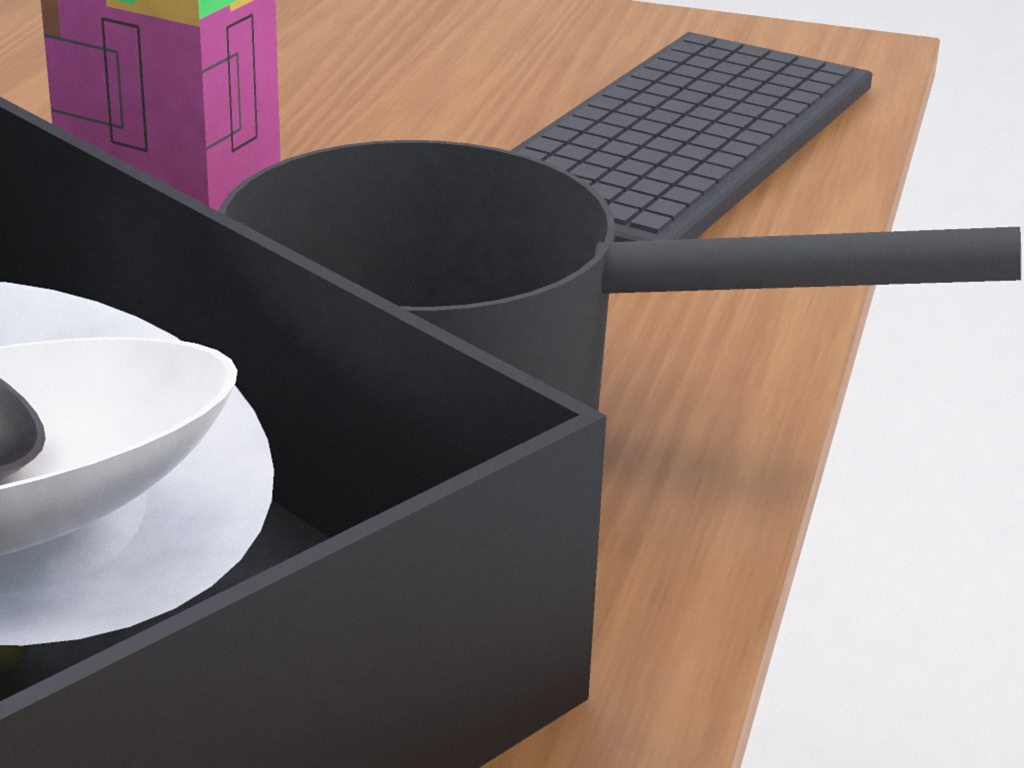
[INFO] farther item, point (989, 255) vs the keyboard at (694, 131): the keyboard at (694, 131)
[INFO] point (496, 246) distance from viewpoint: 923 millimetres
[INFO] point (905, 758) z distance from camera: 2005 millimetres
